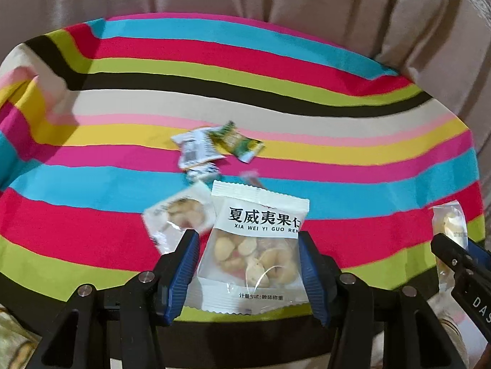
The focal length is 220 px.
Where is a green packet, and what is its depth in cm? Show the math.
Location: (242, 147)
Edge pixels: (219, 128), (256, 154)
Apparent span = sqrt((256 - 219)**2 + (154 - 128)**2) = 45 px
Actual span ~ 6.6 cm
Depth = focal length * actual span / apparent span = 220 * 6.6 / 45 = 32.3 cm
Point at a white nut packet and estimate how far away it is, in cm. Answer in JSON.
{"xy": [249, 267], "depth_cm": 10.3}
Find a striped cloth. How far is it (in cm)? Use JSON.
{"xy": [73, 150], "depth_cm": 25.4}
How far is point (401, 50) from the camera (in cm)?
41.3
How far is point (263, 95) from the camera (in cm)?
42.0
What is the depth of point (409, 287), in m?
0.060
